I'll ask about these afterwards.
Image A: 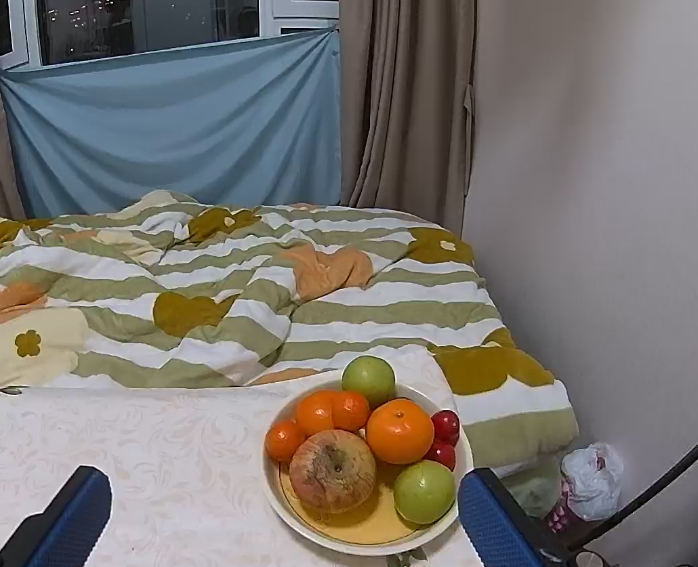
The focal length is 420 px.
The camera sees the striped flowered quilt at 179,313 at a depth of 31.4 in.
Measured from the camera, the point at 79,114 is 49.8 in away.
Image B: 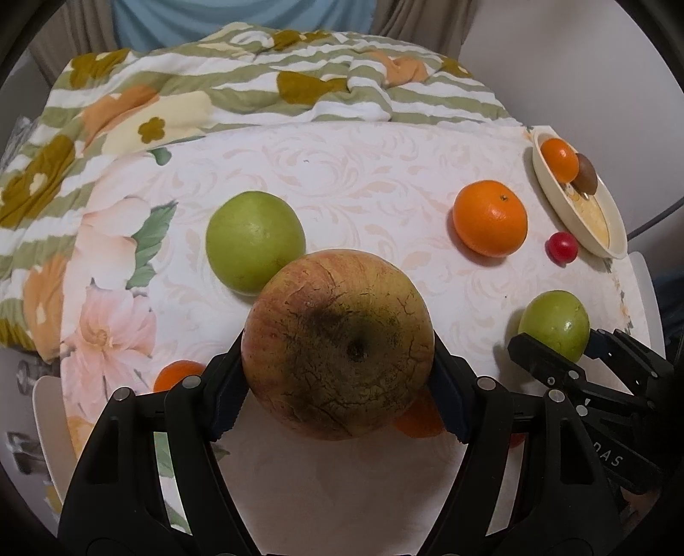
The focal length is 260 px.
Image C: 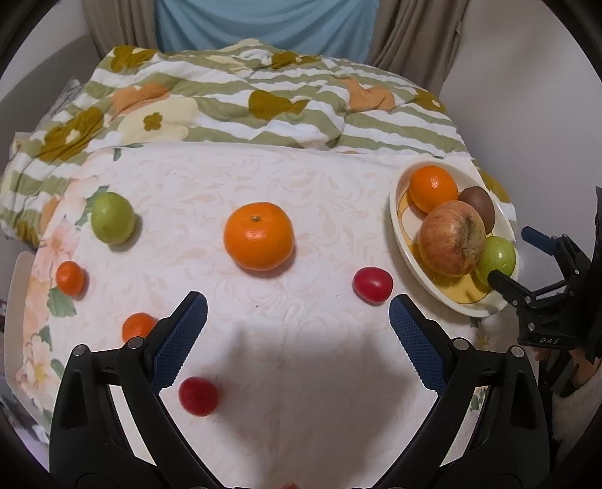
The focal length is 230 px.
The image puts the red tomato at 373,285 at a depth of 7.1 in.
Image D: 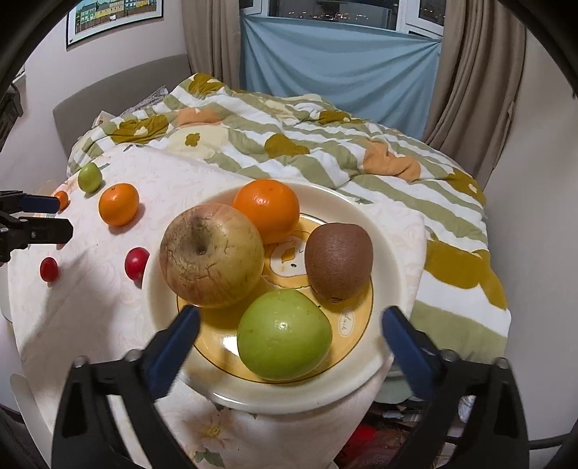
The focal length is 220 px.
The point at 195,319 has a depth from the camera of 3.8 in.
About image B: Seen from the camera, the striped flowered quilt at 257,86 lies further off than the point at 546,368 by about 15.2 in.
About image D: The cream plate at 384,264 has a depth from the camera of 6.6 in.
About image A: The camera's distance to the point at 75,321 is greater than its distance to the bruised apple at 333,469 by 17.5 in.
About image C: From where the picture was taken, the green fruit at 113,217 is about 6.5 in away.
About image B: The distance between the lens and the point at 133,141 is 15.2 in.
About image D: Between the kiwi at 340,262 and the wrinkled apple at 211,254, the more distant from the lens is the kiwi.
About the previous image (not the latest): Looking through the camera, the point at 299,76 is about 30.0 in away.
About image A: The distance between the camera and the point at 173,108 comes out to 53.5 in.
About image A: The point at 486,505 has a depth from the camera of 3.6 in.
